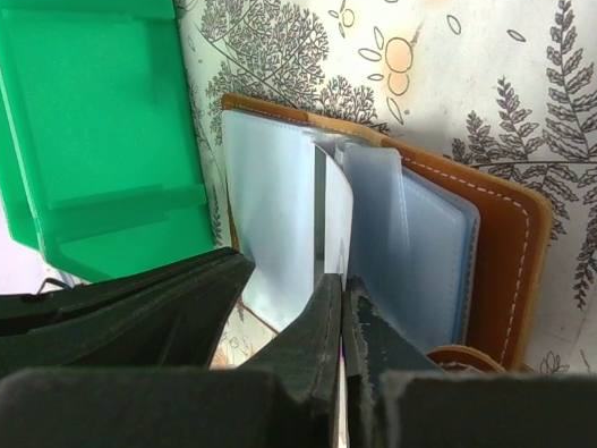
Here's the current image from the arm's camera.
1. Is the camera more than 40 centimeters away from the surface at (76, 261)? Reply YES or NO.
NO.
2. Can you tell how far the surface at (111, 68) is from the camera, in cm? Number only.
22.7
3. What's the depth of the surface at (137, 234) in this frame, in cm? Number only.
23.5
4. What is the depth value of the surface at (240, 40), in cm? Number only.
20.5
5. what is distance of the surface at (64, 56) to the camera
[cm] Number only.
21.4
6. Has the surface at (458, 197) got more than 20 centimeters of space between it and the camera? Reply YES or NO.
NO.
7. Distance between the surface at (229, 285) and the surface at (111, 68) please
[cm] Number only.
11.0
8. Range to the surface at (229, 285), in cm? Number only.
21.5
